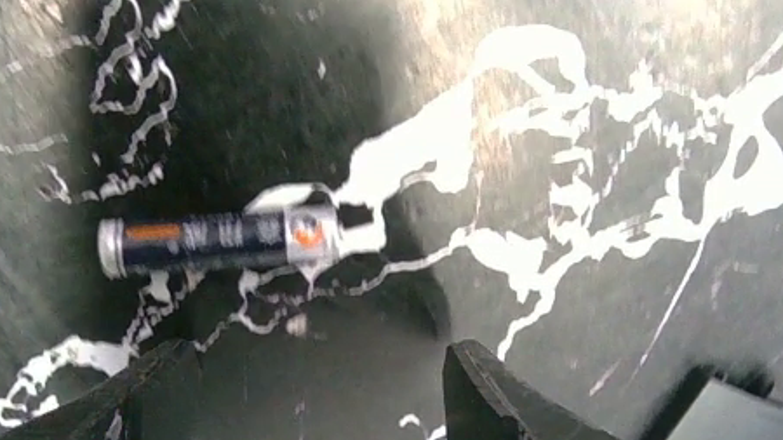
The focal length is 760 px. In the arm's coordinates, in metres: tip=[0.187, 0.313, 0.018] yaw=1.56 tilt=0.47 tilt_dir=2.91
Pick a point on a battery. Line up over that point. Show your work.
Battery: pixel (268, 239)
Spot straight below the gripper: (312, 340)
Gap right in the image ≈ -0.008 m
Gap up in the image ≈ 0.025 m
Image right, in the arm's axes = (cos(yaw), sin(yaw)) = (cos(1.56), sin(1.56)) = (0.011, 1.000)
Image up, in the arm's axes = (-sin(yaw), cos(yaw)) = (-1.000, 0.011)
Move = gap right × image right + gap up × image up = -0.008 × (0.011, 1.000) + 0.025 × (-1.000, 0.011) = (-0.025, -0.008) m
Goal = tip + move = (0.187, 0.313) + (-0.025, -0.008) = (0.162, 0.305) m
Length of the move = √((-0.025)² + (-0.008)²) = 0.026 m
Lined up before the move (within 0.02 m)? 0.026 ≥ 0.02, so no
